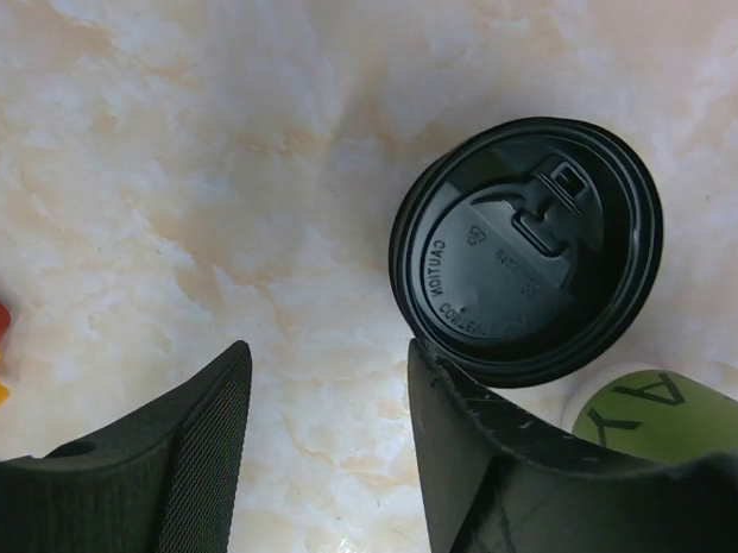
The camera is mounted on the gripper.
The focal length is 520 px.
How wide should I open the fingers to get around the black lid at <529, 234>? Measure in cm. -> 8.9 cm
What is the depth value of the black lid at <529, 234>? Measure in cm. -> 17.7 cm
